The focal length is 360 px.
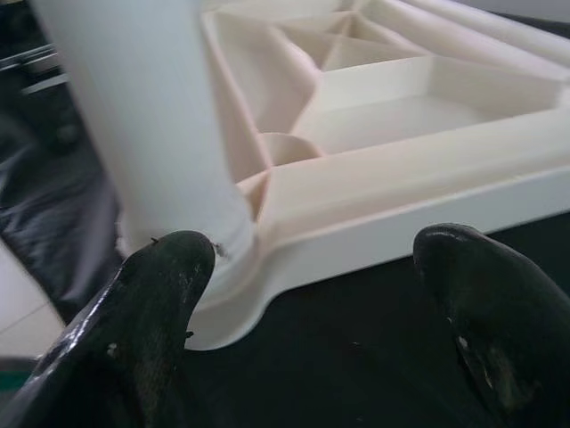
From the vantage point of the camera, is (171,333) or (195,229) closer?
(171,333)

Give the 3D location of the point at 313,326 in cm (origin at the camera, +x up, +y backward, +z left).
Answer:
(-5.1, -15.6, -1.2)

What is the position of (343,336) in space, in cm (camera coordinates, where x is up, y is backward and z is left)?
(-5.4, -15.4, -2.5)

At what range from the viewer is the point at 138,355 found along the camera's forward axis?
0.207 ft

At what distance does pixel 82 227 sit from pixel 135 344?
0.20m

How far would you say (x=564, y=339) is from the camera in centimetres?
5.7

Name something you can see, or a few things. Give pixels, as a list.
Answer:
- leg [142, 124]

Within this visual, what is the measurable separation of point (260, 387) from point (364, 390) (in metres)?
0.04

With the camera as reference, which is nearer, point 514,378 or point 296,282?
point 514,378

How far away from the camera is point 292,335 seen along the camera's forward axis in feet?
0.51

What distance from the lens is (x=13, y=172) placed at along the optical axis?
0.28 metres

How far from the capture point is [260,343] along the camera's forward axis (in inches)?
5.98

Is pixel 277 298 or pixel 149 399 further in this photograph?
pixel 277 298

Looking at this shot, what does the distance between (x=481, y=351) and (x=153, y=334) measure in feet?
0.21

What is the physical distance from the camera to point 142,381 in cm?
6.4

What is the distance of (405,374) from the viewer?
5.56 inches

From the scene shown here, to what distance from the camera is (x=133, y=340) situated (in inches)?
2.45

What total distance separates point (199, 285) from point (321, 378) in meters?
0.08
